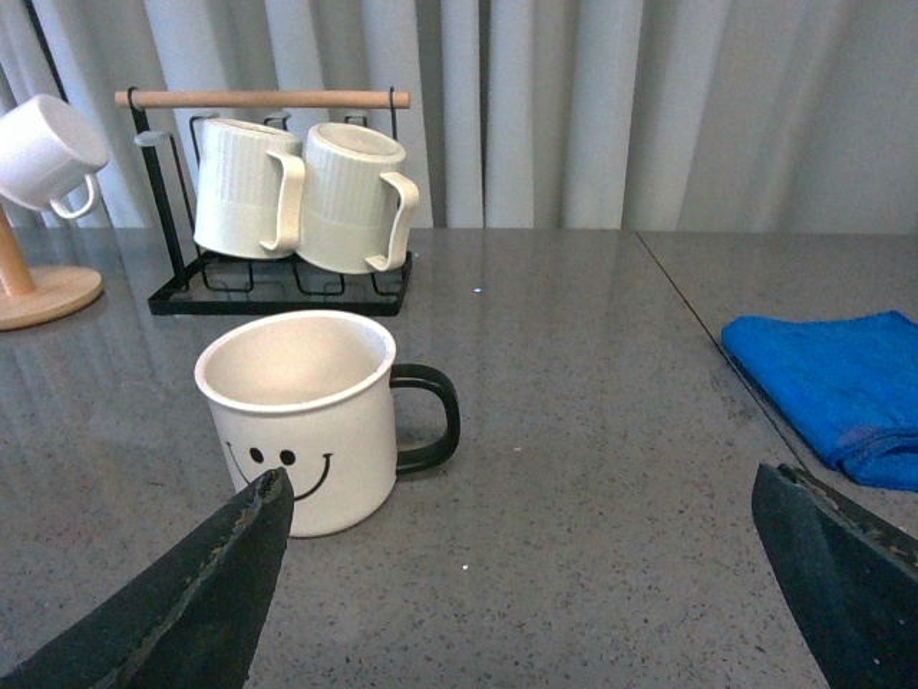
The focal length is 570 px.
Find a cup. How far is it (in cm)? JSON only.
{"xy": [304, 419], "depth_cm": 24.6}
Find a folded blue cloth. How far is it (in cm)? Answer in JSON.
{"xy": [839, 381], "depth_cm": 37.9}
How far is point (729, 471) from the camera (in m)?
0.33
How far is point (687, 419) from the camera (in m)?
0.38
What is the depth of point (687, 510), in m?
0.31
